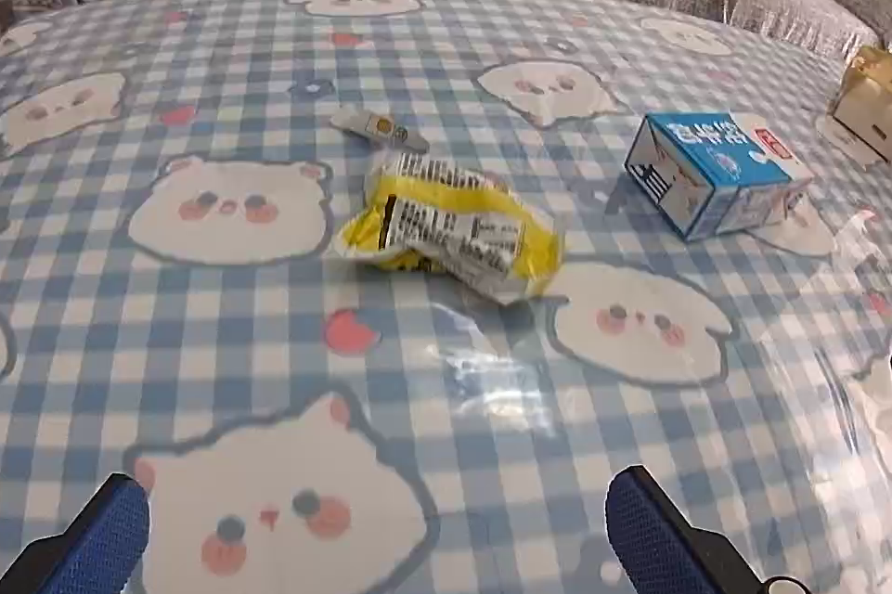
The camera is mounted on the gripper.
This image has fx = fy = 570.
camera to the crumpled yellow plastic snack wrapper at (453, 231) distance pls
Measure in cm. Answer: Around 24.4 centimeters
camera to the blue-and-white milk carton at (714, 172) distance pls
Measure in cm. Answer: Around 24.8 centimeters
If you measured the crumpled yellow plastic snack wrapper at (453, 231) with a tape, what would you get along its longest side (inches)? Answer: Around 3.6 inches
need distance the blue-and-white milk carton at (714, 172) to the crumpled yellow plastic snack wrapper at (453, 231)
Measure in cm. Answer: Around 14.4 centimeters
